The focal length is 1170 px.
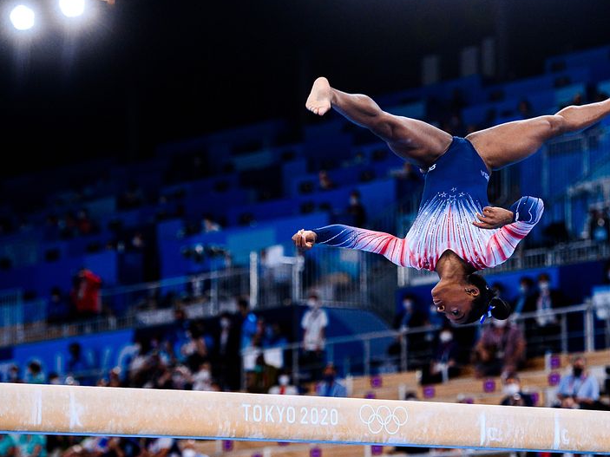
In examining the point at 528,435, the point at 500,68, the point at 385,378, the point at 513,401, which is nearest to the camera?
the point at 528,435

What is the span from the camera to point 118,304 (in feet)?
69.3

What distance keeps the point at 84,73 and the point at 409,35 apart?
25.1 ft

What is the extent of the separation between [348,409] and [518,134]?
2.01m

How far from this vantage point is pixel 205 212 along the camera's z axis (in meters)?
23.0

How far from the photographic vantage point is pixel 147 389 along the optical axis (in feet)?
18.4

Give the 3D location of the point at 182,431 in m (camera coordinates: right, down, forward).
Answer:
(-0.59, 0.98, 5.63)

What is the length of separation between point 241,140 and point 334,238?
21.3 metres

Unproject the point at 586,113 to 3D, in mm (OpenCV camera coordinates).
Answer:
(1662, -683, 6874)

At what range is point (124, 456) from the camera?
1487 cm

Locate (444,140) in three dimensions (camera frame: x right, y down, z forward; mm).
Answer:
(804, -504, 6707)

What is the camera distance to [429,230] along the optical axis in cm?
652

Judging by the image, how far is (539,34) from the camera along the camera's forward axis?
84.3ft

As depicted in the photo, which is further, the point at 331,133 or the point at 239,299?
the point at 331,133

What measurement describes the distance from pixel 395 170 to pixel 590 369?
8010mm

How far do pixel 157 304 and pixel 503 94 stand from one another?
7738 millimetres

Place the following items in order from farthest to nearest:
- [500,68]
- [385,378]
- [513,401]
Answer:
1. [500,68]
2. [385,378]
3. [513,401]

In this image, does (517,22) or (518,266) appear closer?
(518,266)

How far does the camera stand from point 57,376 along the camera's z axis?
1782 centimetres

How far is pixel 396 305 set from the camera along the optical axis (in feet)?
58.8

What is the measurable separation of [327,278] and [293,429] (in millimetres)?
12858

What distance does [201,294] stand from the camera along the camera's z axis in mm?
19356

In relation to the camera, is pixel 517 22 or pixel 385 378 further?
pixel 517 22
